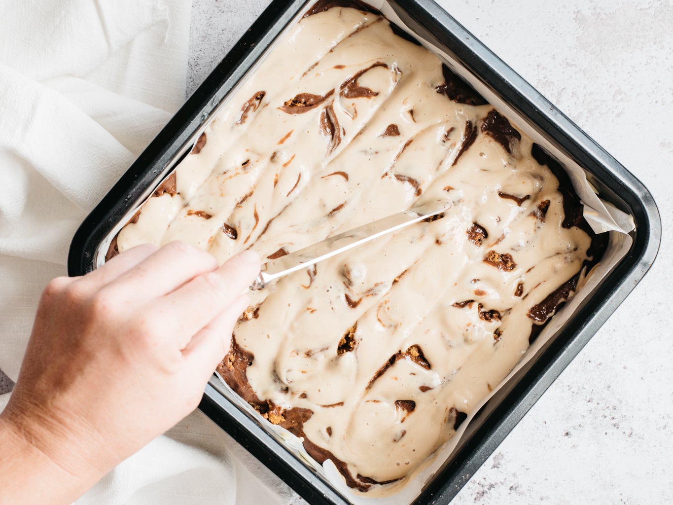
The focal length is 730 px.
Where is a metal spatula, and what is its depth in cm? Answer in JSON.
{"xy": [347, 242], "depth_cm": 39.0}
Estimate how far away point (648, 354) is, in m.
0.464
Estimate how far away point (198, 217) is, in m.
0.406
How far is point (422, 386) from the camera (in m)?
0.417
